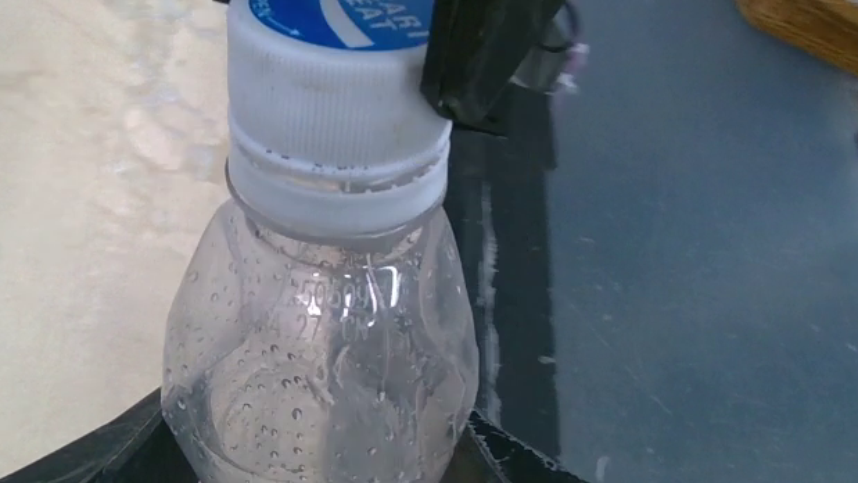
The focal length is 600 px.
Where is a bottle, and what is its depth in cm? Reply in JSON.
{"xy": [319, 351], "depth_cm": 8.9}
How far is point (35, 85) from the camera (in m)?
0.33
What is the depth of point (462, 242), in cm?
39.2
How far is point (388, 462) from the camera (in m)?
0.10
